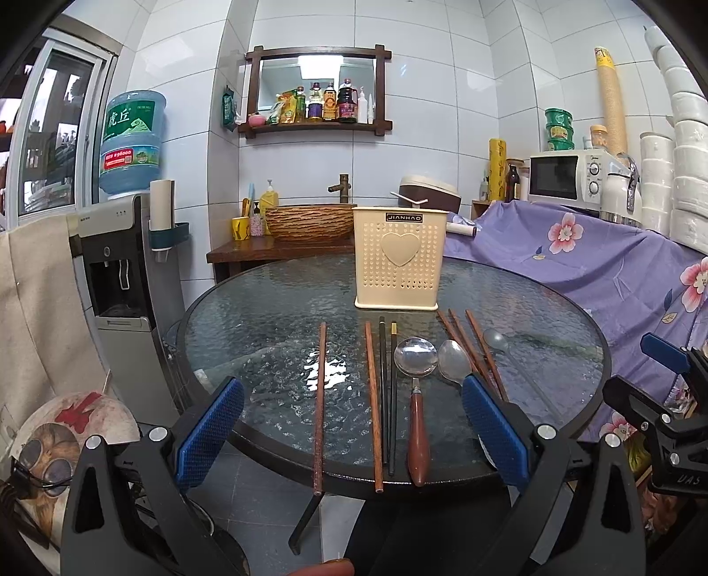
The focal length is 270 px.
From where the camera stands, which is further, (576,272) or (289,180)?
(289,180)

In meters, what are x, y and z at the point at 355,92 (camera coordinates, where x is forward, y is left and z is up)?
(1.060, -0.009, 1.012)

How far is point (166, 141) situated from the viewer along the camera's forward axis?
768 mm

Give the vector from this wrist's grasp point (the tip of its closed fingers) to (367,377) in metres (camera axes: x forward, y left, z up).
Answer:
(0.137, -0.014, -0.046)

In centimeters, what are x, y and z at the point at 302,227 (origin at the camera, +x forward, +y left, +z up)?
(95.5, 18.6, 25.6)

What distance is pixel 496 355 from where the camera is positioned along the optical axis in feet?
0.970

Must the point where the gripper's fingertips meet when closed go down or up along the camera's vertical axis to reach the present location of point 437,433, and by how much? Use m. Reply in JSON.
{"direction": "down", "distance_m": 0.074}

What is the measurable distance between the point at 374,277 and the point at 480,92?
1.602 m

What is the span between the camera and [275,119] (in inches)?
42.05

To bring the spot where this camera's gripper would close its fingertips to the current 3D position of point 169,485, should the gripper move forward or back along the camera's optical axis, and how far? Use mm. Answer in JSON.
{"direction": "back", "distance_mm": 86}

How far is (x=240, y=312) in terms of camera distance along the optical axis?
1.379 ft

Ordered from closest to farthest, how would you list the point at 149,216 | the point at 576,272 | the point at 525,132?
the point at 576,272 → the point at 149,216 → the point at 525,132

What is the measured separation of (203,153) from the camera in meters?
0.822

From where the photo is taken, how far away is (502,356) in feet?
0.956

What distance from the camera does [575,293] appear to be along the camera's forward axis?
2.060ft

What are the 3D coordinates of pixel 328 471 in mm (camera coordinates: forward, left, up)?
(157, 17, -118)

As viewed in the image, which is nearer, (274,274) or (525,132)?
(274,274)

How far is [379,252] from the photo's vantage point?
40.0 cm

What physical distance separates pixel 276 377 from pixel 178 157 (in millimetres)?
1039

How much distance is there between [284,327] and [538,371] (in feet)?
1.097

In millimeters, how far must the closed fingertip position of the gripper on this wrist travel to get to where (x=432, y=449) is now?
109

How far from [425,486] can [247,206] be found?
135.5 centimetres

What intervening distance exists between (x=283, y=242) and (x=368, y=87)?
3.229 feet

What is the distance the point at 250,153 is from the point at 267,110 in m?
0.256

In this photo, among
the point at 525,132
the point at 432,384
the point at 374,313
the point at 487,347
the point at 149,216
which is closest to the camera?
the point at 432,384

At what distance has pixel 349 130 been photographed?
121.6 cm

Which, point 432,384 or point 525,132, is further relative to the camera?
point 525,132
